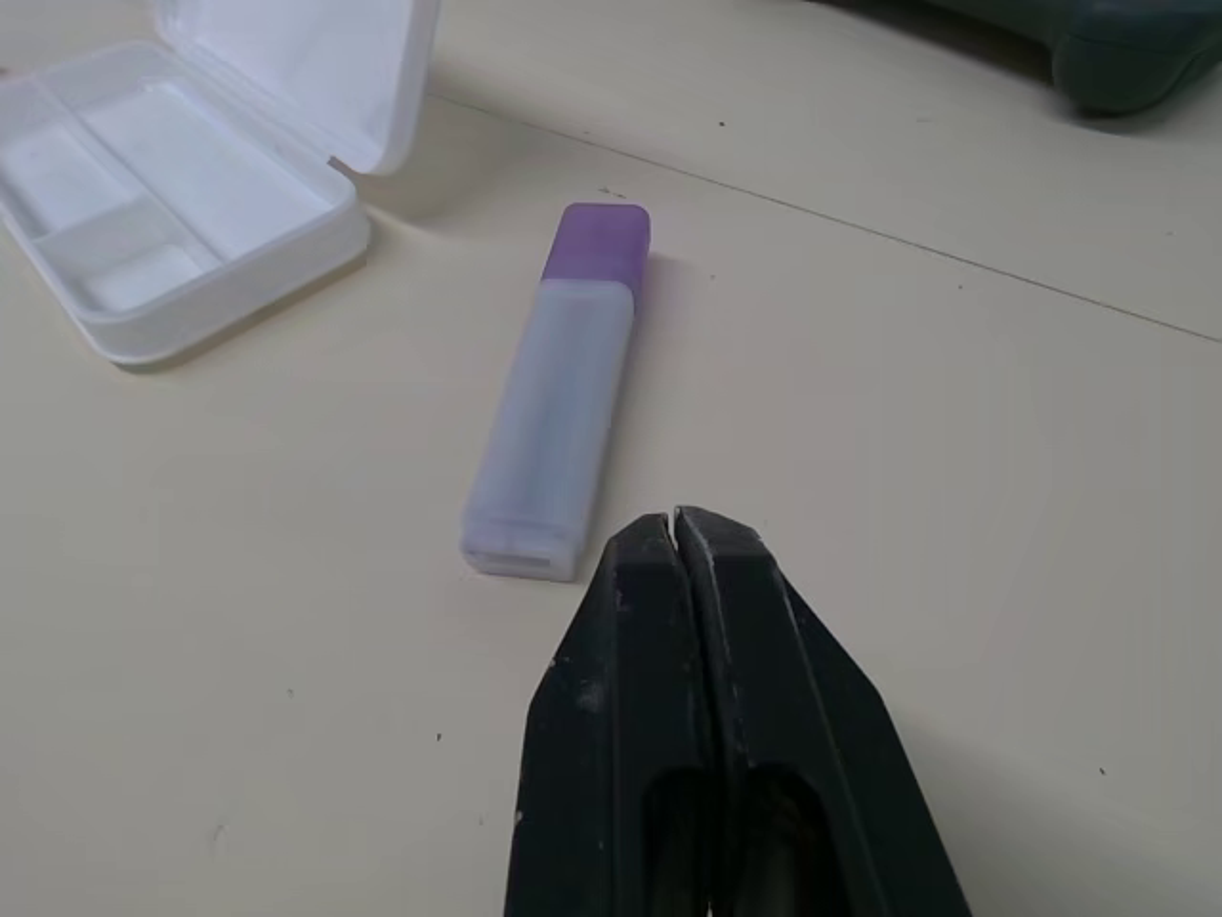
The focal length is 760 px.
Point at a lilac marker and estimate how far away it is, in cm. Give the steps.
Position in the image: (558, 400)
Endpoints: (508, 376), (615, 402)
Span in the image = √((615 − 508)² + (402 − 376)²) = 110 px
Physical span ≈ 2.7 cm
Distance = focal length × physical span / span in the image = 760 × 2.7 / 110 = 18.7 cm
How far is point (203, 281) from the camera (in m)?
0.196
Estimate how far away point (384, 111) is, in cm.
21.7
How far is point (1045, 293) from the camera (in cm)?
20.8
